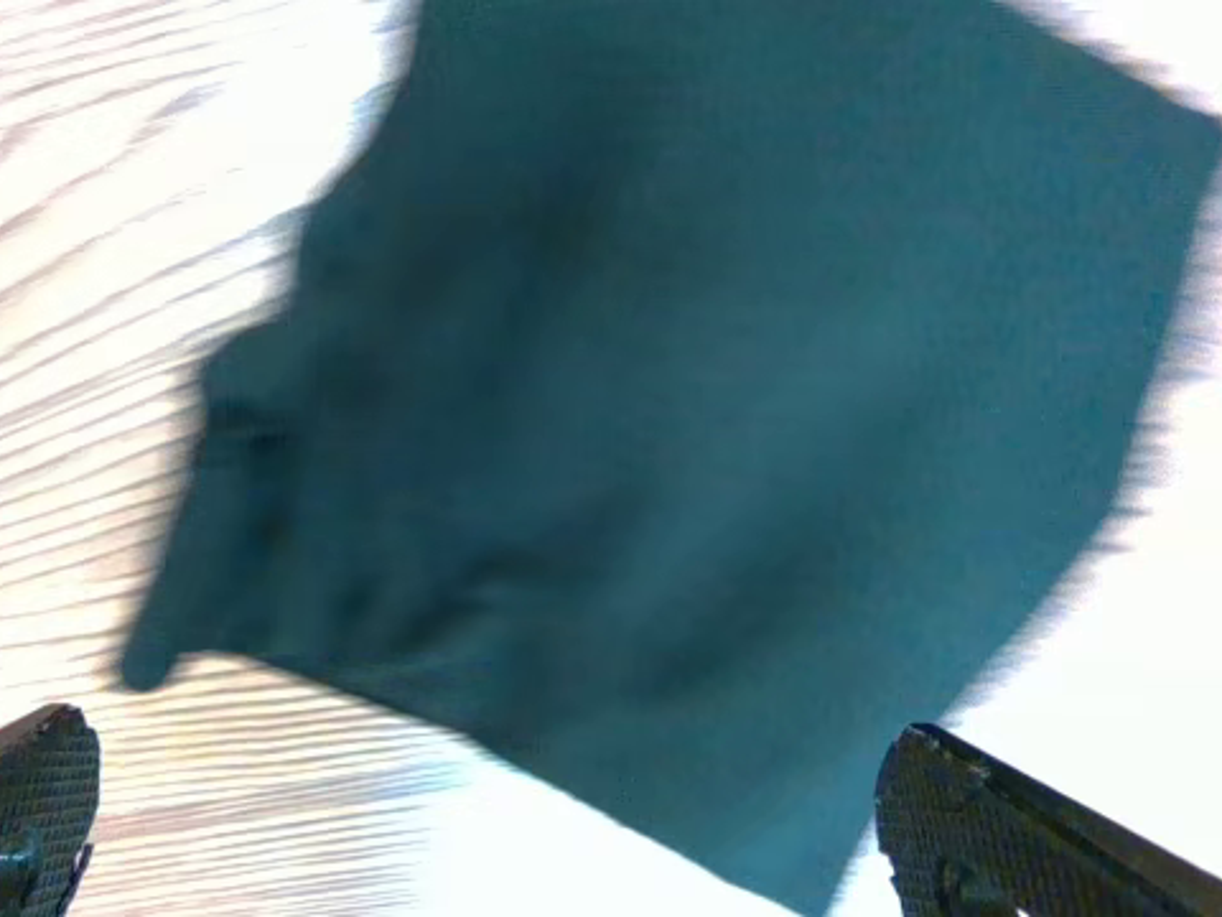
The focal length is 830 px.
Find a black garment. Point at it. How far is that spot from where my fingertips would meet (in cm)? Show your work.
Where the fingertips would meet: at (487, 754), depth ≈ 9.5 cm
Black garment: at (675, 406), depth ≈ 21.4 cm
Ahead = object depth − fingertip depth = 21.4 − 9.5 = 11.9 cm
Right of the fingertips ≈ 4.7 cm
Down from the fingertips ≈ -4.8 cm
Total distance = √(ahead² + right² + down²) = √(11.9² + 4.7² + (-4.8)²) = 13.7 cm
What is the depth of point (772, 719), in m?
0.230
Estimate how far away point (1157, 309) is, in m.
0.204
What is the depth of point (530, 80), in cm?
19.8
